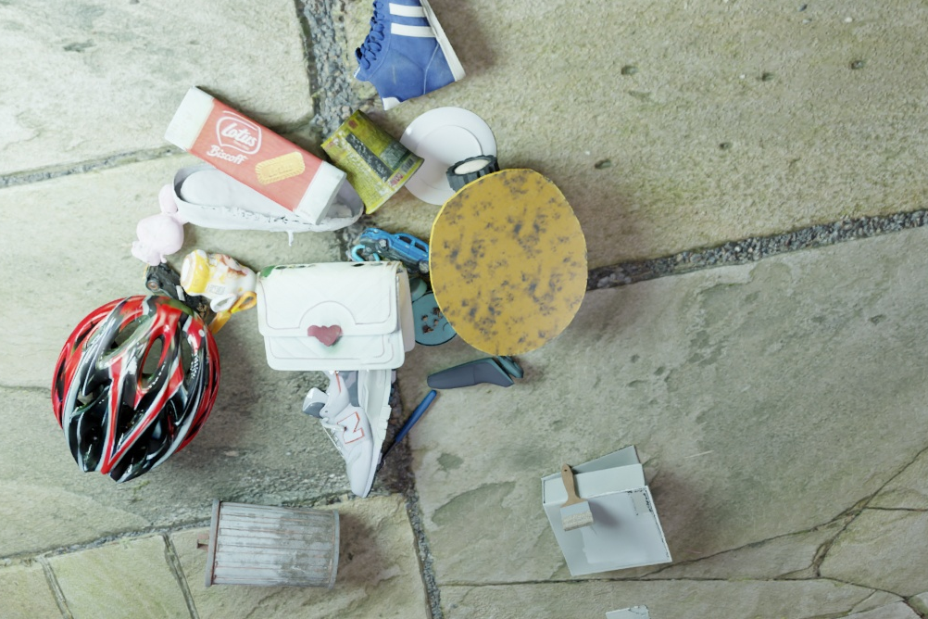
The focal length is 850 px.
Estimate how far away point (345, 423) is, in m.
1.213
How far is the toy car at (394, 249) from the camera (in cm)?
116.3
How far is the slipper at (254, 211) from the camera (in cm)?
110.6
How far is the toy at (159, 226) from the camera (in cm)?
112.8
